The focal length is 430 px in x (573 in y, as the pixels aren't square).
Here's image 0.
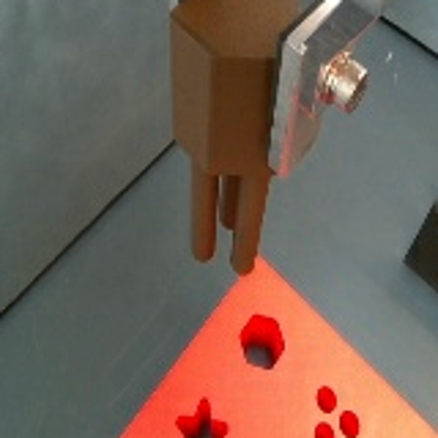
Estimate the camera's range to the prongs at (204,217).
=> The prongs at (204,217) sit about 0.189 m away.
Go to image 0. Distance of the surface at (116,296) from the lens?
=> That's 0.411 m.
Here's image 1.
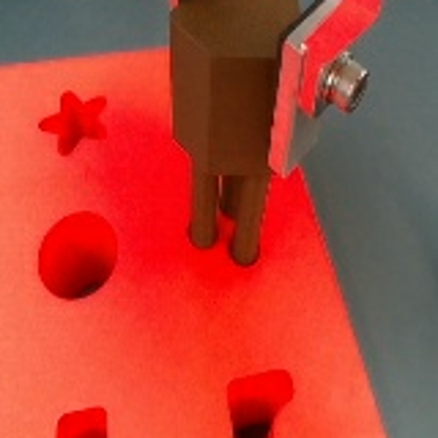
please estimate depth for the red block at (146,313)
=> The red block at (146,313) sits about 0.182 m away.
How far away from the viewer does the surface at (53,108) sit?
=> About 0.234 m.
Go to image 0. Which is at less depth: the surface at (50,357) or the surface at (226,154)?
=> The surface at (226,154), it seems.
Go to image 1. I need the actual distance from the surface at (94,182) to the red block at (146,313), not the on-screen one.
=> About 0.061 m.
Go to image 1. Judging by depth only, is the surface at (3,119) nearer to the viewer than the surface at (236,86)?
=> no
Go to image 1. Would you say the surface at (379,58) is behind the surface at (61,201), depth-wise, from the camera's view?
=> yes
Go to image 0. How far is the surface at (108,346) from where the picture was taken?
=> Close to 0.390 m.
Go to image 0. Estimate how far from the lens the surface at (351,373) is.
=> I'd estimate 0.331 m.
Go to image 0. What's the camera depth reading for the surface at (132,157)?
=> Around 0.457 m.
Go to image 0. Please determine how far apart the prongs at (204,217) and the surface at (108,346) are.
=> 0.238 m
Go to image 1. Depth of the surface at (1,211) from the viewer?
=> Its depth is about 0.200 m.
